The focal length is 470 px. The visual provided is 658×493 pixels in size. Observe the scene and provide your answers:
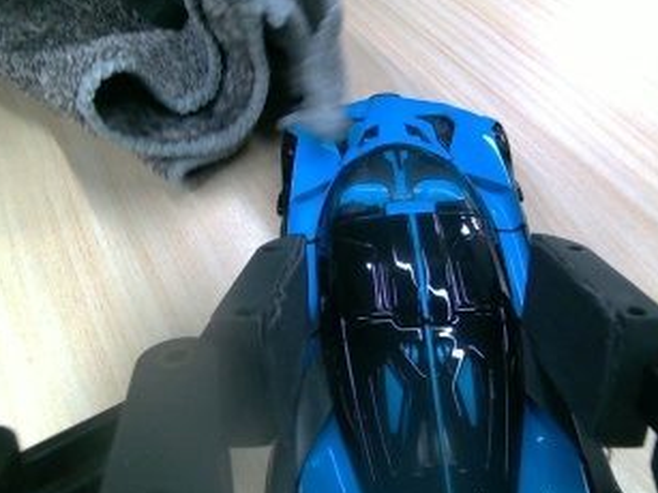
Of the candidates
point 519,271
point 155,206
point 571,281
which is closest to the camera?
point 571,281

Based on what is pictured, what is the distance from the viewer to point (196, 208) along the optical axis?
0.161m

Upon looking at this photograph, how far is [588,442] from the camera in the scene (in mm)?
73

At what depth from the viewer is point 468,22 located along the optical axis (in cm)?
20.1

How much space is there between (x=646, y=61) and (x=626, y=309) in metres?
0.169

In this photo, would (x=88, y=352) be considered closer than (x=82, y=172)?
Yes

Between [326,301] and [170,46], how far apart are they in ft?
0.354

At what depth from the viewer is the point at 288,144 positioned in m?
0.133

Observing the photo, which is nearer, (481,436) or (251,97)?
(481,436)

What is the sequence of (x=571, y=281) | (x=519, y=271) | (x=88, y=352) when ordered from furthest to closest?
(x=88, y=352) → (x=519, y=271) → (x=571, y=281)

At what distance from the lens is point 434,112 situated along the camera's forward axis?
0.461 feet

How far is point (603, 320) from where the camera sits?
6.4cm

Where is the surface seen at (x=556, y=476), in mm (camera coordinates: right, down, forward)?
(37, 37, 72)

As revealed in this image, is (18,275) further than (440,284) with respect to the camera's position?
Yes

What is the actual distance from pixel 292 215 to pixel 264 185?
55 mm

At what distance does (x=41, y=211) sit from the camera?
6.57 inches

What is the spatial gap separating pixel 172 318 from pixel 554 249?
0.349ft

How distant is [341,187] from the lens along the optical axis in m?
0.115

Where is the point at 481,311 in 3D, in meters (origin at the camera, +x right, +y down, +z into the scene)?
(0.028, 0.012, 0.083)

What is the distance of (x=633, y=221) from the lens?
5.54 inches

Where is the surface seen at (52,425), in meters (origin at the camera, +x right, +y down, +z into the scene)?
(-0.071, 0.046, 0.128)

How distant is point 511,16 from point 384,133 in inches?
4.70

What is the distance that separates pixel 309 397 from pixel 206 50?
0.118m
